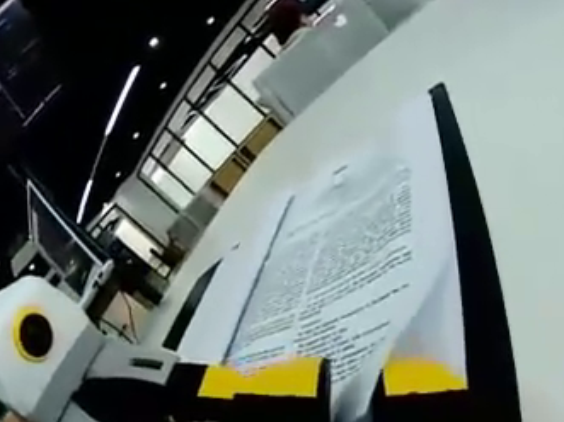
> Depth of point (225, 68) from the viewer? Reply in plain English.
The distance from the camera to point (225, 68) is 567.6 cm.
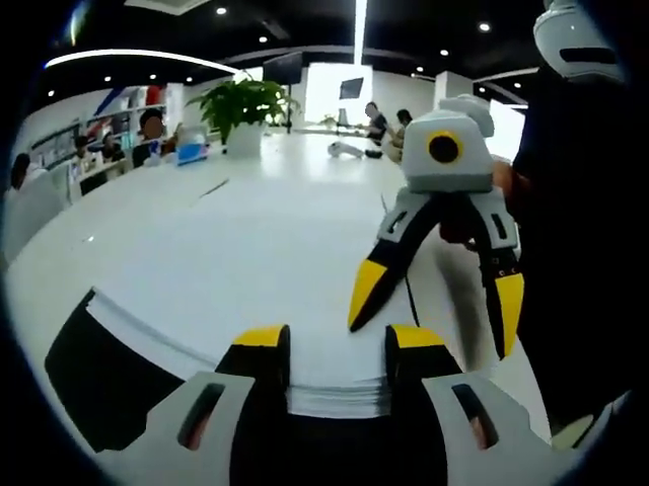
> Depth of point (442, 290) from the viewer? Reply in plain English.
The distance from the camera to point (442, 290) is 17.4 cm.
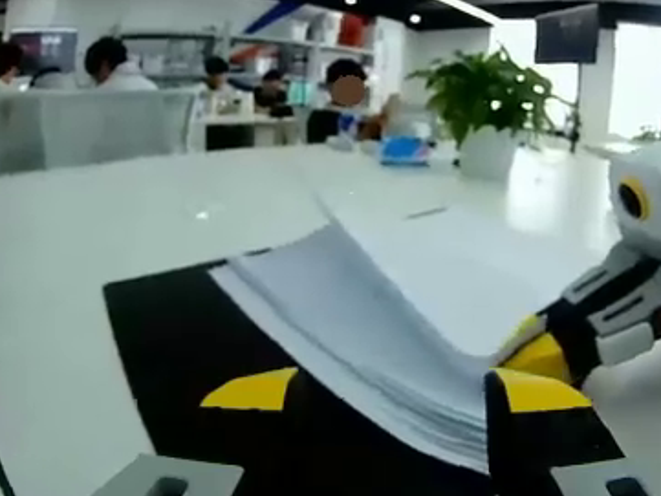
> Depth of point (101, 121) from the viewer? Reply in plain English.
The distance from the camera to point (101, 121) is 99.7 cm.
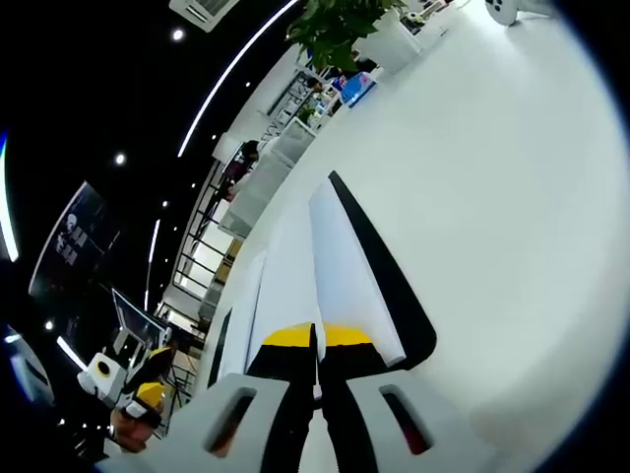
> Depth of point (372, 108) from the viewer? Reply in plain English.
The distance from the camera to point (372, 108) is 35.8 cm.
